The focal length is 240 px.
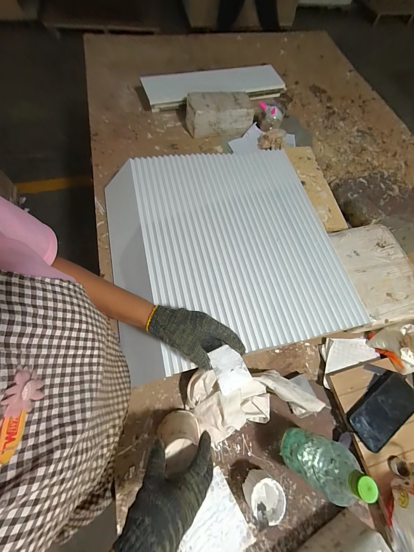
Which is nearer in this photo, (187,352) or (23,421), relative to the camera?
(23,421)

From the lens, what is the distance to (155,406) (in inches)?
19.79

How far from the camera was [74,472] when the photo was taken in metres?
0.22

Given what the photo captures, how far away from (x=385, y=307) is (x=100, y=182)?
84.7 centimetres

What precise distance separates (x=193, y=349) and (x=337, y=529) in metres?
0.43

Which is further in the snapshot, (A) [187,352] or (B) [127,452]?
(B) [127,452]

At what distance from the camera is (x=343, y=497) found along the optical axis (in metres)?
0.35

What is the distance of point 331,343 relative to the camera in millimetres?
594

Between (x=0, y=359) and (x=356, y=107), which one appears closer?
(x=0, y=359)

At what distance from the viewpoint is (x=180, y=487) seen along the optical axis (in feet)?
1.03

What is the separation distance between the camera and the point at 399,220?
78.2 centimetres

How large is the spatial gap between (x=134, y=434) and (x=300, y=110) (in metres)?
1.25

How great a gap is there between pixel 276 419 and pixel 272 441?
0.141ft

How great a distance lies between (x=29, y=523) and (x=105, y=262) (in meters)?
0.51

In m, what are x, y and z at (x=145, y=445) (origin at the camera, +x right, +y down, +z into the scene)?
(-0.123, 0.335, 0.469)

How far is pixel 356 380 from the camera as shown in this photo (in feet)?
1.79

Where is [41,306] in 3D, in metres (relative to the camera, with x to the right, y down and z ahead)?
(-0.157, 0.029, 0.225)

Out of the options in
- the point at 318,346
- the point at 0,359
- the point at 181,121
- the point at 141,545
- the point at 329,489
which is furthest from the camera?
the point at 181,121

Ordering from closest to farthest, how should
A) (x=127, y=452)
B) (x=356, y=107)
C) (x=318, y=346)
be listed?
(x=127, y=452)
(x=318, y=346)
(x=356, y=107)

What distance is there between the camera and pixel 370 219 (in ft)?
2.34

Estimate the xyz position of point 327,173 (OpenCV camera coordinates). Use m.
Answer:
(0.438, -0.373, 0.860)

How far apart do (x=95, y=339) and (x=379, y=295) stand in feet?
2.01

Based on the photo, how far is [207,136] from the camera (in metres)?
0.87
